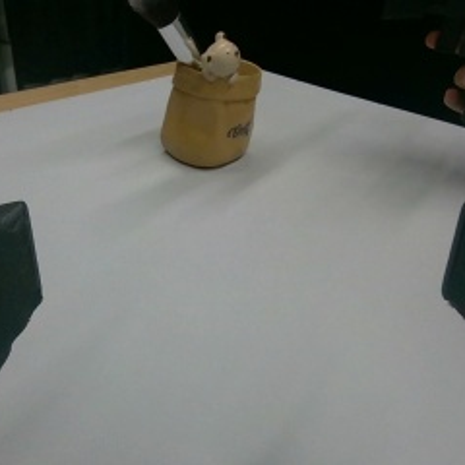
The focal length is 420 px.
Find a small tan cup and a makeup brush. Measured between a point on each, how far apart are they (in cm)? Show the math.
Small tan cup: pixel (210, 111), depth ~ 33.7 cm
Makeup brush: pixel (169, 26), depth ~ 30.7 cm
Offset in the image plane ~ 6.2 cm
Depth offset = 33.7 - 30.7 = 3.0 cm
Straight-line distance = sqrt(offset in the image plane**2 + depth offset**2) = sqrt(6.2**2 + 3.0**2) = 6.9 cm
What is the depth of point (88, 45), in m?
2.064
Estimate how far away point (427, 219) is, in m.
0.340
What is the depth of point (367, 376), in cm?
20.3
